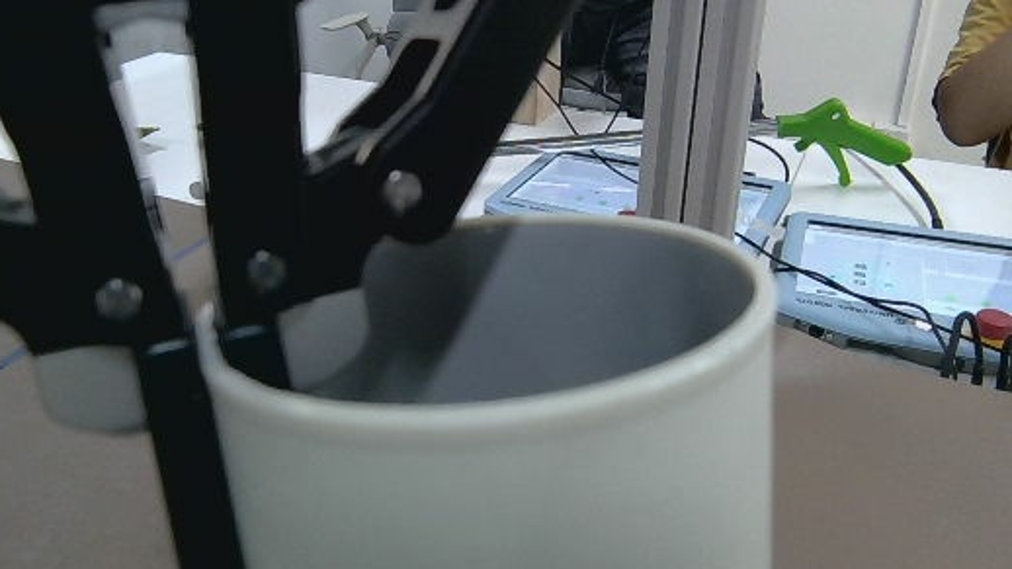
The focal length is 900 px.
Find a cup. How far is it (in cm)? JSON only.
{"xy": [508, 505], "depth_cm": 10.8}
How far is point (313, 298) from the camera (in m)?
0.131
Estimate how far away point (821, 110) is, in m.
1.060
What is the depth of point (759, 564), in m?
0.134
